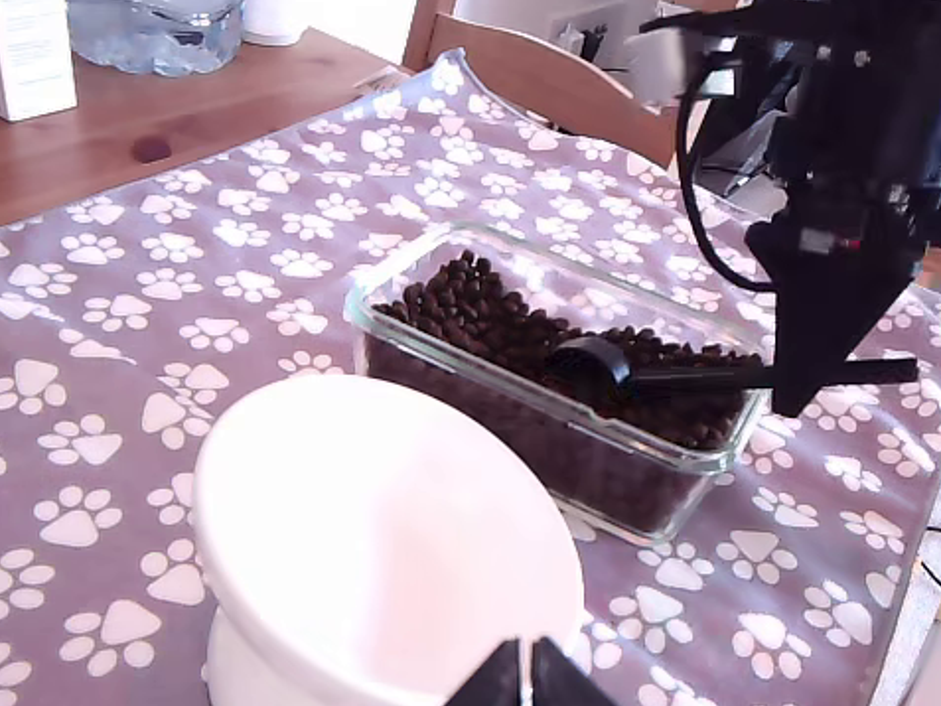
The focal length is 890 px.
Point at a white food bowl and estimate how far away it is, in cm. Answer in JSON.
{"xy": [377, 539], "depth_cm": 31.3}
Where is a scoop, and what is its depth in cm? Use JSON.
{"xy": [588, 363], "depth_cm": 41.4}
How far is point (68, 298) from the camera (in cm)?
45.7
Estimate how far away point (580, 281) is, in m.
0.49
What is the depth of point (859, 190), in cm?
31.4
